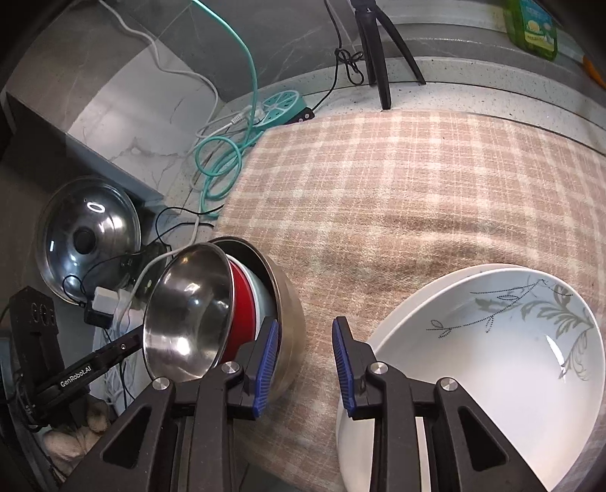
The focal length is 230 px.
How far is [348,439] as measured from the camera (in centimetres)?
10.2

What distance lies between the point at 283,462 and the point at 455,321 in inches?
7.63

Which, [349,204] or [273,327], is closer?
[273,327]

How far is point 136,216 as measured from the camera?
452 mm

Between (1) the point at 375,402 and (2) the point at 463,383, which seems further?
(2) the point at 463,383

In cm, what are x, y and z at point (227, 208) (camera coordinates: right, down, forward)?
(-10.2, -7.2, 29.4)

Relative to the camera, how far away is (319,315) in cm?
19.5

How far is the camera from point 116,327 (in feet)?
1.113

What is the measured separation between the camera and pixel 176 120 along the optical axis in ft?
1.262

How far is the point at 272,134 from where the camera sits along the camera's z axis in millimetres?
317

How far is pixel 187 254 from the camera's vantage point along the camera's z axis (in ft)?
0.548

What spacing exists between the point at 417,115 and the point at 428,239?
0.168 meters

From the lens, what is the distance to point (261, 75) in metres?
0.372

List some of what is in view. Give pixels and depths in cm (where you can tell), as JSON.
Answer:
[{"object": "white floral bowl", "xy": [492, 359], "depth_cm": 10.3}, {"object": "pot lid", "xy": [87, 238]}, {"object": "red bowl", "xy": [242, 298], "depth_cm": 13.0}, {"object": "small steel bowl", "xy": [189, 310], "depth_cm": 17.2}, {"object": "large steel bowl", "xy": [287, 302], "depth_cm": 14.1}, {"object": "checked cloth", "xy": [416, 181], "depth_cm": 18.9}]

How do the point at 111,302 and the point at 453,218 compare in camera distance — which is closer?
the point at 453,218

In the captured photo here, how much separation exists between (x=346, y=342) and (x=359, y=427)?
60mm

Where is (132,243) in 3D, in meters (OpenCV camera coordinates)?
(-0.422, -0.049, 0.459)

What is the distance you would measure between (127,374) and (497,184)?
69.0cm
